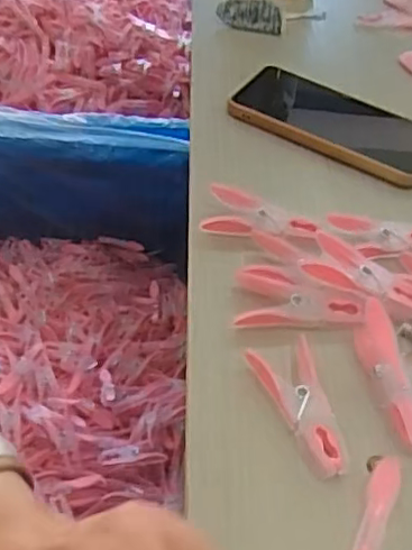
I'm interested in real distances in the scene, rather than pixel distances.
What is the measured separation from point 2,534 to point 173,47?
42.06 inches

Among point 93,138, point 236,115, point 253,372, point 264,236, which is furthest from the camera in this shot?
point 93,138

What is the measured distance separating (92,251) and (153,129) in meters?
0.219

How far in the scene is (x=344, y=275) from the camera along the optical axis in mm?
388

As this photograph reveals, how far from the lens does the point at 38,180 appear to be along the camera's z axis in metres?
1.048

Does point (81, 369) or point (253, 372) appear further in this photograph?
point (81, 369)

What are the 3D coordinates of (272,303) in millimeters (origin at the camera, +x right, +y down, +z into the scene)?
(39, 17, 388)

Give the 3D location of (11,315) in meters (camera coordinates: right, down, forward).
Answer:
(-0.263, 0.056, 0.952)

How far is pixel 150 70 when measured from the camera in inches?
46.83

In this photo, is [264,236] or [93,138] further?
[93,138]

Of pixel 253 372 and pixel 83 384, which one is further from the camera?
pixel 83 384

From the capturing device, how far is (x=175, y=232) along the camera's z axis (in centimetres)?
111.5

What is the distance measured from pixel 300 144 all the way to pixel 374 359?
20.1cm

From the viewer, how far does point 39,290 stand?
1.004 m

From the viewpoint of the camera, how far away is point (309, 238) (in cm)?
42.1

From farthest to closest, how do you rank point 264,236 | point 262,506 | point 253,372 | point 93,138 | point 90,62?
point 90,62 → point 93,138 → point 264,236 → point 253,372 → point 262,506

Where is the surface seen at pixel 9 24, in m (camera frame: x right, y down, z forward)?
(-0.338, -0.436, 1.224)

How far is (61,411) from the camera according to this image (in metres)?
0.822

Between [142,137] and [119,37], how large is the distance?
0.881 feet

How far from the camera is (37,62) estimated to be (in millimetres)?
1125

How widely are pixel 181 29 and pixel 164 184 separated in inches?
14.98

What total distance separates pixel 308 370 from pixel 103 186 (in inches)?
29.86

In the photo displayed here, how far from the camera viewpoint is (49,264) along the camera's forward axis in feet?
3.484
